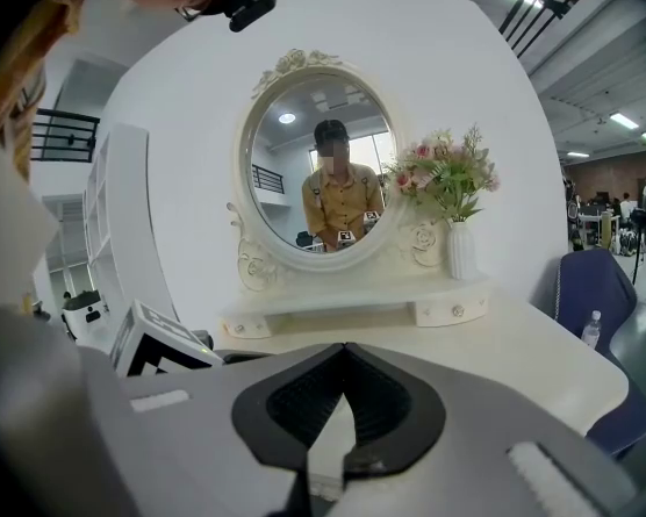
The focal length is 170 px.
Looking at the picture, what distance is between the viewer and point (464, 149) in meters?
0.231

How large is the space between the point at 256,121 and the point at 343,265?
545 millimetres

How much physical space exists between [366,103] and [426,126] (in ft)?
0.583

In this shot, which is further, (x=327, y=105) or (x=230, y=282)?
(x=230, y=282)

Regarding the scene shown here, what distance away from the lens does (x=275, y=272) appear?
0.541m

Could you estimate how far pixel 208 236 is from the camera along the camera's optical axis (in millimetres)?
604

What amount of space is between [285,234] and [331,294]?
236mm

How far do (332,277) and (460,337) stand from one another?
1.129 feet

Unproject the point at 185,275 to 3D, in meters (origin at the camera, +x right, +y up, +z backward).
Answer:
(-0.635, -0.078, -0.710)

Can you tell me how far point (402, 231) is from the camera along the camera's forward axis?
1.337 feet

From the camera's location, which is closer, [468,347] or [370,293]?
[468,347]

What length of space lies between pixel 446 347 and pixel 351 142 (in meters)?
0.539

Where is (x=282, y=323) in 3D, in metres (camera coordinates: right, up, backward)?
(-0.123, -0.196, -0.511)

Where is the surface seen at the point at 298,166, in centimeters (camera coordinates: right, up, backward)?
(-7.9, 27.3, -48.9)

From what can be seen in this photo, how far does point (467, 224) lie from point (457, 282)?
141 mm

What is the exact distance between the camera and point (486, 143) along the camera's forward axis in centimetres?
30.5

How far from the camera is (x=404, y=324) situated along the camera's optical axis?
1.211 ft

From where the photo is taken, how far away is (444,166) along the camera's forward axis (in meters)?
0.245

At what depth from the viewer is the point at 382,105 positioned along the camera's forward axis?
0.349 metres

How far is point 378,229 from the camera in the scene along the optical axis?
425mm

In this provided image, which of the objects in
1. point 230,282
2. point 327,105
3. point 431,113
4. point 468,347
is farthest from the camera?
point 230,282

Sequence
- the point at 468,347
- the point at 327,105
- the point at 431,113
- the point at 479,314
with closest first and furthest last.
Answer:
the point at 468,347, the point at 479,314, the point at 431,113, the point at 327,105

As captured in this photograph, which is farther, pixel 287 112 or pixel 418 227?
pixel 287 112
